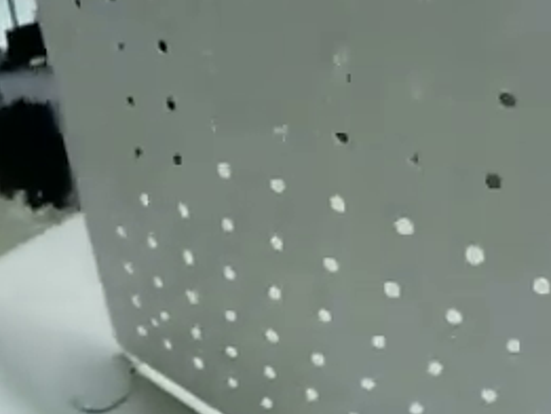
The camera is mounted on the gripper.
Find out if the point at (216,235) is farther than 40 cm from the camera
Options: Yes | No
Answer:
No
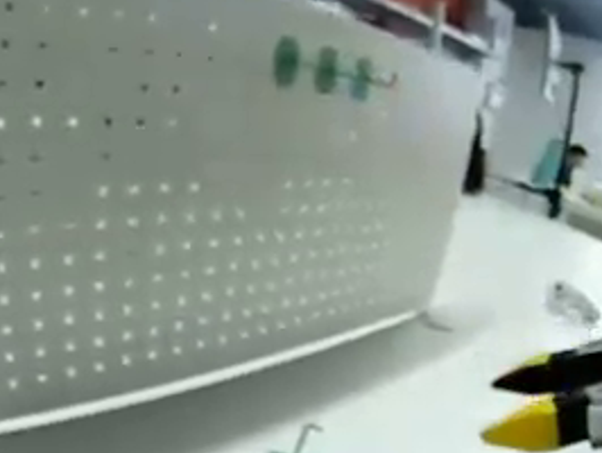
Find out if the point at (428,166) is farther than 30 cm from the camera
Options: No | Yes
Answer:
Yes
